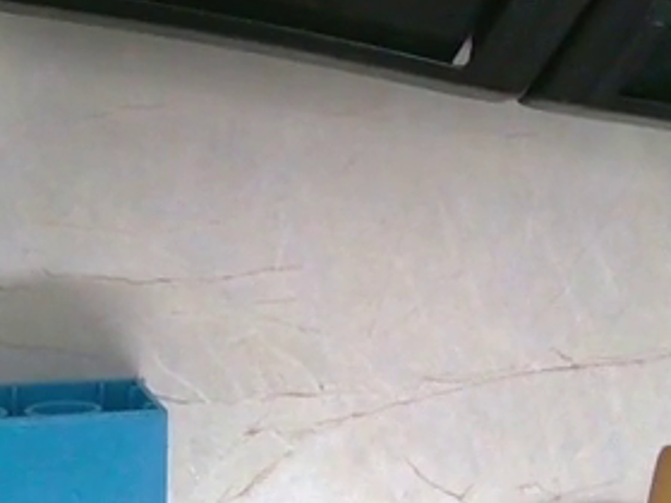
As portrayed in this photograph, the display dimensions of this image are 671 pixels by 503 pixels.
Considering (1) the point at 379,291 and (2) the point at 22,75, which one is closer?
(2) the point at 22,75

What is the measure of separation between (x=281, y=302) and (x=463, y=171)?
0.165 ft

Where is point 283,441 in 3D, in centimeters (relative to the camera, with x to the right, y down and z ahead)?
(-1.1, 3.8, 19.8)

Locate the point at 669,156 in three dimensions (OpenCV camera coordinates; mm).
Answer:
(80, -23, 229)

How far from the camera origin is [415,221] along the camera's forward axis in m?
0.206

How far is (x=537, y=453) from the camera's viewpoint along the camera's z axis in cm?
21.8

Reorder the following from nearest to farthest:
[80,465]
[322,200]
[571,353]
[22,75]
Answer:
1. [80,465]
2. [22,75]
3. [322,200]
4. [571,353]

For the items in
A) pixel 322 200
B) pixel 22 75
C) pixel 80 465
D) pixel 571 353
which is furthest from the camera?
pixel 571 353

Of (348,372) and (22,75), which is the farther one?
(348,372)

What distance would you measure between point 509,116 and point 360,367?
6.5cm

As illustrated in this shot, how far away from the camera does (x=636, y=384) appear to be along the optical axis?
22.7 centimetres

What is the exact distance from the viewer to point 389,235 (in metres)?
0.204

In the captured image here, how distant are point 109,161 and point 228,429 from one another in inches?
2.32

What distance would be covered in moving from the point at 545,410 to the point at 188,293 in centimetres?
8.6

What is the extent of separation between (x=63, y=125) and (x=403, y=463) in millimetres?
100

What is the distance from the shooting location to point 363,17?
162mm

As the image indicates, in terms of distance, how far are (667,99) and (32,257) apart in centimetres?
12.8

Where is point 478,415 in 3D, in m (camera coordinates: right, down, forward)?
(0.031, 0.035, 0.213)

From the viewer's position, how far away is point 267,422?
19.6cm

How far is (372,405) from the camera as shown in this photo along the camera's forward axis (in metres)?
0.204

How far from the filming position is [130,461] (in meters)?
0.155

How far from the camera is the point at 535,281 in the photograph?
0.217 meters

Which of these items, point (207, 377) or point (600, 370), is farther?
point (600, 370)
